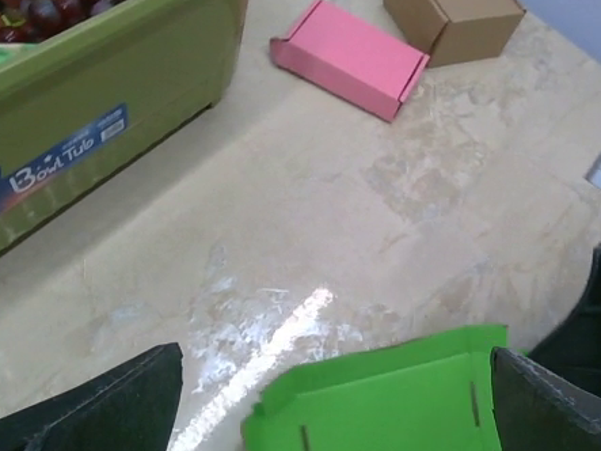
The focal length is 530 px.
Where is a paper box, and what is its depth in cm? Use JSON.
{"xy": [331, 48], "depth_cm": 50.8}
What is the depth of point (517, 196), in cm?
52.9
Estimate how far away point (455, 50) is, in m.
0.571
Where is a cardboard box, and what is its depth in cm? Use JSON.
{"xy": [452, 6], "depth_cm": 53.6}
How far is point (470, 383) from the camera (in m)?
0.375
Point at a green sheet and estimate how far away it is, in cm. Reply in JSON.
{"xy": [376, 442], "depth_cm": 35.6}
